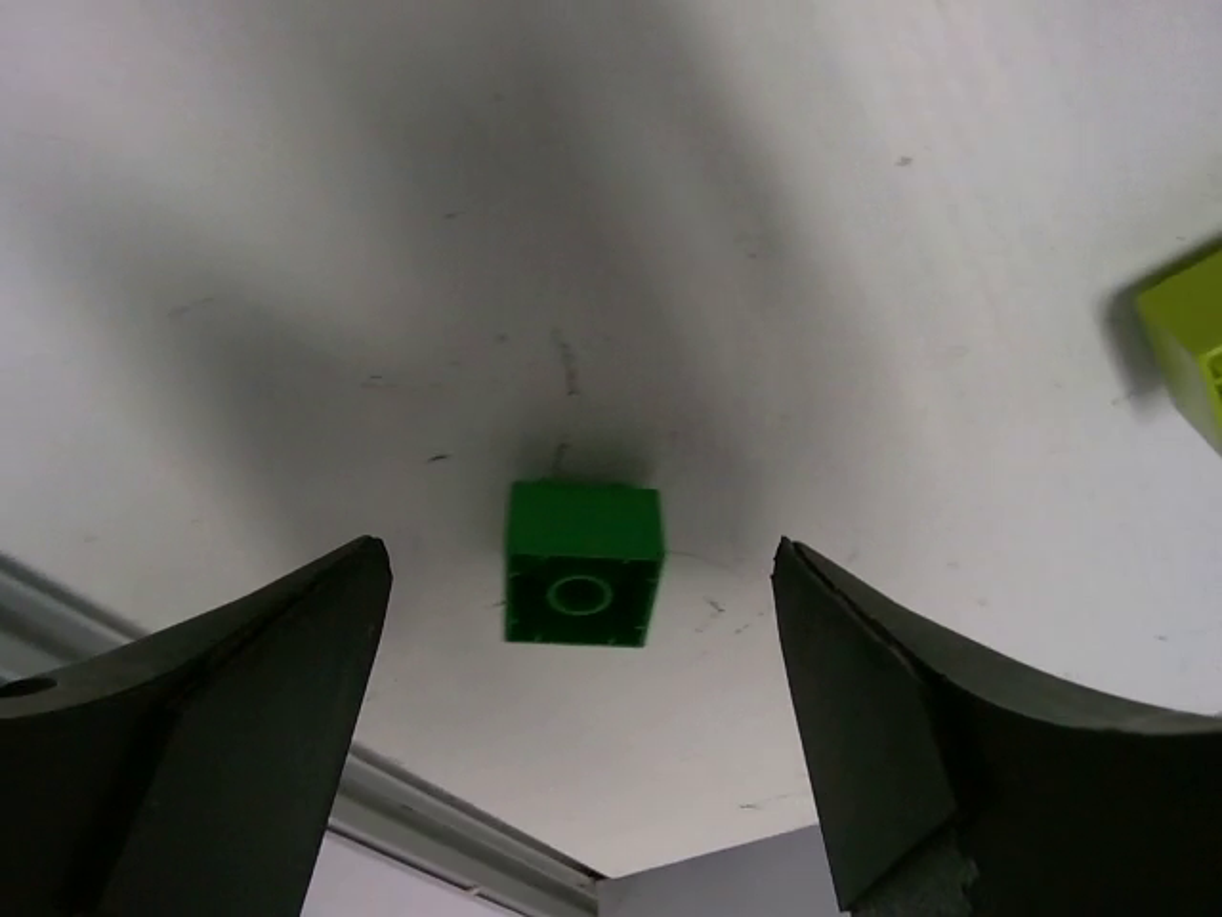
In the real world, how wide is the small dark green lego at pixel [583, 543]?
1. 0.015 m
2. 0.031 m
=> 2. 0.031 m
What is the Euclidean distance between the yellow-green lego at pixel [1180, 304] and the small dark green lego at pixel [583, 543]?
1. 0.113 m
2. 0.183 m
=> 1. 0.113 m
Please tell me the depth of the small dark green lego at pixel [583, 543] as seen from the camera.
1. 0.147 m
2. 0.080 m
3. 0.270 m
4. 0.496 m
=> 1. 0.147 m
